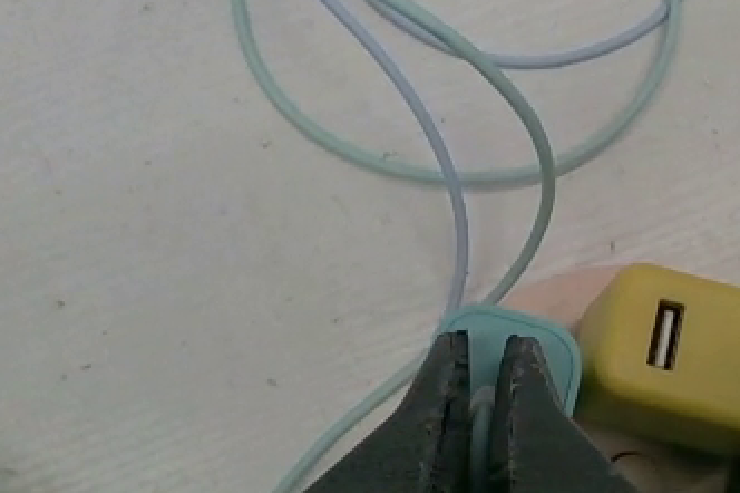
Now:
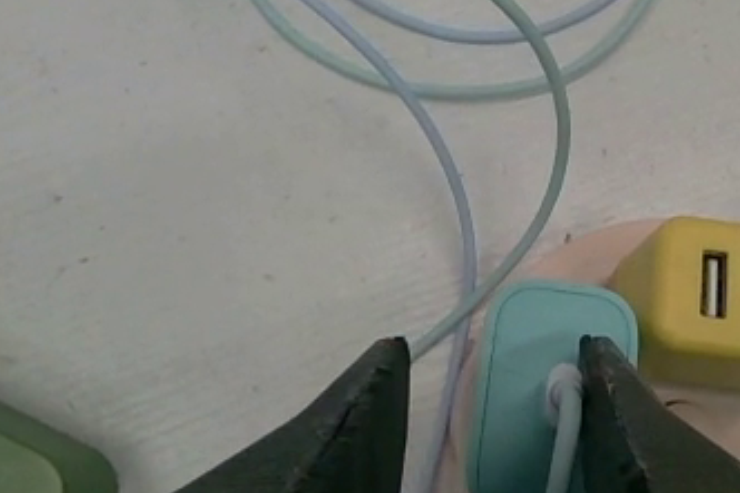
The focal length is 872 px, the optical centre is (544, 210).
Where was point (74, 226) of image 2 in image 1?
[77, 326]
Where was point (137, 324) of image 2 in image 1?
[137, 427]
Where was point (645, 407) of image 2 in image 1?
on the gripper
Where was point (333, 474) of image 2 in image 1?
on the gripper
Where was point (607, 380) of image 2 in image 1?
on the gripper
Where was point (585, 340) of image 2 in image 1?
on the gripper
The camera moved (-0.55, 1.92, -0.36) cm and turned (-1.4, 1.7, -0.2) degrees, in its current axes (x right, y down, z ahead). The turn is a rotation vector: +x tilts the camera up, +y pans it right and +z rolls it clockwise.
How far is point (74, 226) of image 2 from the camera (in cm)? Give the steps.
Same point in image 1: (77, 326)
Lens distortion: small
With the camera's turn undone = (77, 326) rotated by (1.4, -1.7, 0.2) degrees = (44, 304)
Shift in y = 304 - 226 = 78 px
Pixels from centre = 304 - 210 = 94 px
Depth = (focal length * move down - pixels from centre * move ahead) / shift = (872 * 1.92 - 94 * (-0.36)) / 78 = (1674.24 - (-33.84)) / 78 = 1708.08 / 78 = 21.9 cm
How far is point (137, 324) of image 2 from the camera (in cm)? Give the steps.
Same point in image 1: (137, 427)
Lens distortion: small
With the camera's turn undone = (137, 427) rotated by (1.4, -1.7, 0.2) degrees = (107, 406)
Shift in y = 406 - 324 = 82 px
Pixels from centre = 406 - 210 = 196 px
Depth = (focal length * move down - pixels from centre * move ahead) / shift = (872 * 1.92 - 196 * (-0.36)) / 82 = (1674.24 - (-70.56)) / 82 = 1744.8 / 82 = 21.3 cm
